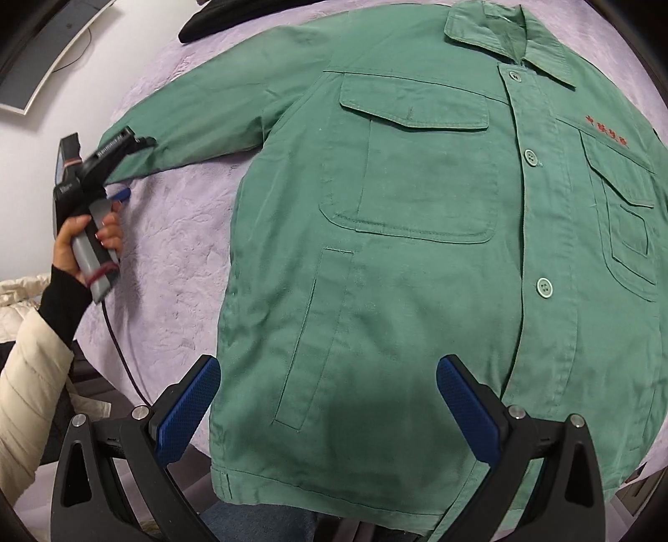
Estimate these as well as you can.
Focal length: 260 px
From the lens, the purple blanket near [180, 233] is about 23.8 centimeters away.
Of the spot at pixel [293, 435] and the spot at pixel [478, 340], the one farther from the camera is the spot at pixel [293, 435].
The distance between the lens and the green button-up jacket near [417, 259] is 15.5 centimeters.
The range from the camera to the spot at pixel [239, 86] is 22.1 centimeters.
